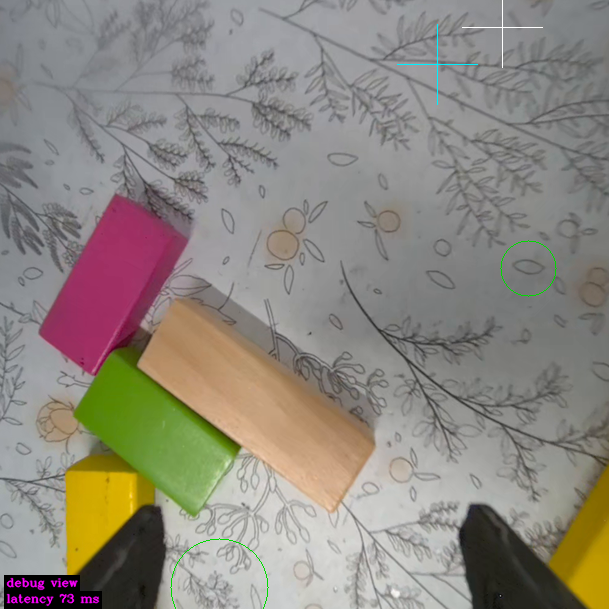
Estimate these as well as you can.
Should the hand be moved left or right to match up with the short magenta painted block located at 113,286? left
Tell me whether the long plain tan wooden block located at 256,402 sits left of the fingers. Yes.
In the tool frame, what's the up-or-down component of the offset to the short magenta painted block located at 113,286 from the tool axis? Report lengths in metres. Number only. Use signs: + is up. +0.019
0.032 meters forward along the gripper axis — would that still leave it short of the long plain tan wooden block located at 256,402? Yes.
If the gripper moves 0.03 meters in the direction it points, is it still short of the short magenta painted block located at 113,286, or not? Yes.
